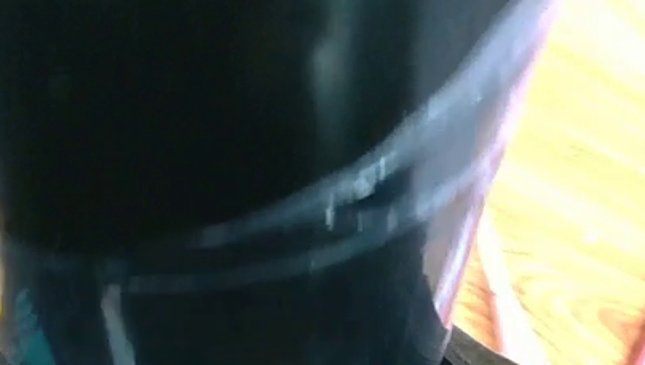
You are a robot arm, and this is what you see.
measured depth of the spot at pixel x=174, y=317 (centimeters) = 6.0
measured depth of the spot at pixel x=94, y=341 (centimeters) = 6.3
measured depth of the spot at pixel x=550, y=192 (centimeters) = 35.4
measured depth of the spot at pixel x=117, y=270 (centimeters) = 5.6
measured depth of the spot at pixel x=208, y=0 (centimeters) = 4.3
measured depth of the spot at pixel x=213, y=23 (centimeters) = 4.4
